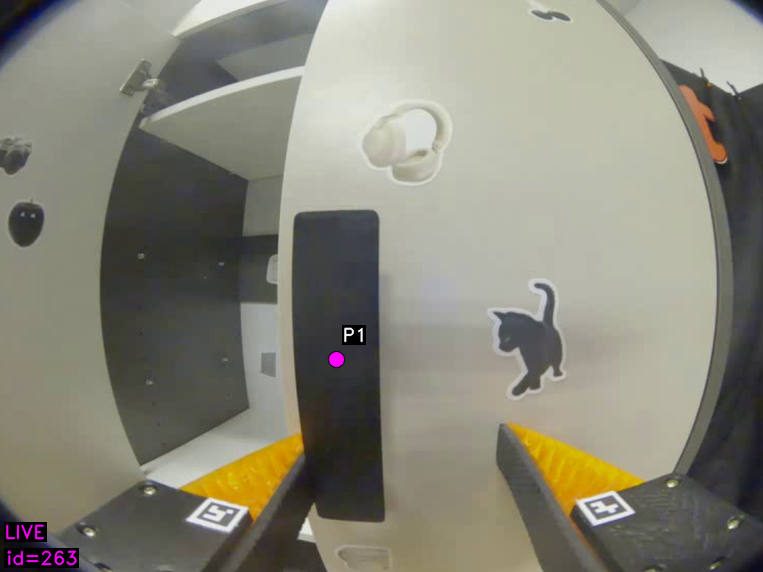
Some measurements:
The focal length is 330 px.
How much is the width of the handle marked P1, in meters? 0.032 meters
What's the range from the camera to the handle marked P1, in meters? 0.117 meters
